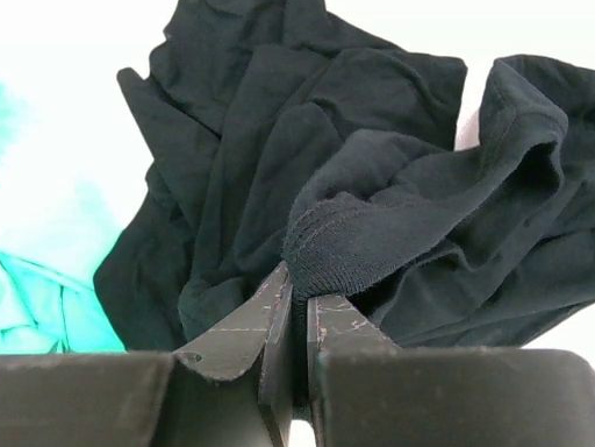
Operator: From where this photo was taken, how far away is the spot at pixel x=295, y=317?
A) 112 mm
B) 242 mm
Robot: A
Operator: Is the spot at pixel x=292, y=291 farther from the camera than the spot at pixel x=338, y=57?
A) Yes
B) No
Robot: B
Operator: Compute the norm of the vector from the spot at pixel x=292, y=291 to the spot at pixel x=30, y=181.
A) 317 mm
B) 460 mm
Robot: A
